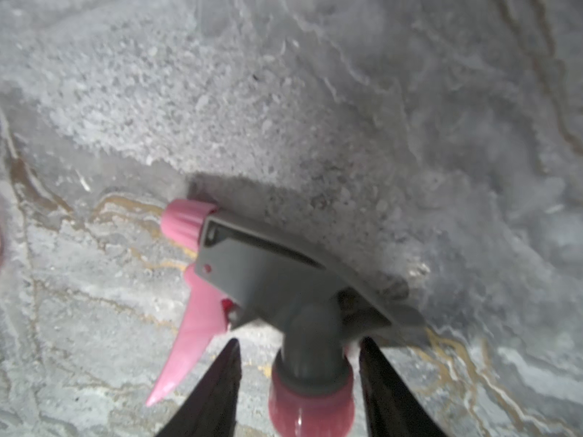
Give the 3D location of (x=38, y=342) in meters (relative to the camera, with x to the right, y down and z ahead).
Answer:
(-0.128, 0.059, 0.132)

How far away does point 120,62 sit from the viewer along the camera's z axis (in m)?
0.080

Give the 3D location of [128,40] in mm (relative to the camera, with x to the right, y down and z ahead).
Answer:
(-51, -52, 78)

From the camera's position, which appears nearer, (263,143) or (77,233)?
(263,143)

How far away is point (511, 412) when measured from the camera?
0.315ft

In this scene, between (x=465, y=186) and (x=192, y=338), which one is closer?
(x=465, y=186)

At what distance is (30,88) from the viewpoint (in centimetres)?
8.9

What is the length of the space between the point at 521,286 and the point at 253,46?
0.114m

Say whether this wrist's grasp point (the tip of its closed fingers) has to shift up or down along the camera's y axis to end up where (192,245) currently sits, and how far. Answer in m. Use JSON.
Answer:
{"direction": "up", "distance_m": 0.040}

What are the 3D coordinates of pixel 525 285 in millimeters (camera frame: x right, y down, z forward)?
(80, 21, 80)

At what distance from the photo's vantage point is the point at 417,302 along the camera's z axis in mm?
89

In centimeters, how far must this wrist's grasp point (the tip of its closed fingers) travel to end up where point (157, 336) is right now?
6.9

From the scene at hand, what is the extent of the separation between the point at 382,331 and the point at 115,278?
0.373 ft

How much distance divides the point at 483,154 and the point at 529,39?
1.10 inches

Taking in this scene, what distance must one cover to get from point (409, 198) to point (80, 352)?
16.8 centimetres

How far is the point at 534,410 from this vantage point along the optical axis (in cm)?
9.4

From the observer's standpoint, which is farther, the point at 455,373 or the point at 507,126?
the point at 455,373

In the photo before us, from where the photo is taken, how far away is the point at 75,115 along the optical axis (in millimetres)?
89

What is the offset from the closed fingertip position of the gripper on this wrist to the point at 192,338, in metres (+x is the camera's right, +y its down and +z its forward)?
(-0.044, -0.004, 0.006)

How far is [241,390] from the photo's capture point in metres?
0.081

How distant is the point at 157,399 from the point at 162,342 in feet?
0.083

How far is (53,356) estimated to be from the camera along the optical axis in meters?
0.133

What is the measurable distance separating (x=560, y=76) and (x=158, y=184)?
0.126 metres

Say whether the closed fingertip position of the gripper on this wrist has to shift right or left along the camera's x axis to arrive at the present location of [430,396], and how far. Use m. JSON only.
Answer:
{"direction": "right", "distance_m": 0.053}

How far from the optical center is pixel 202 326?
0.098 m
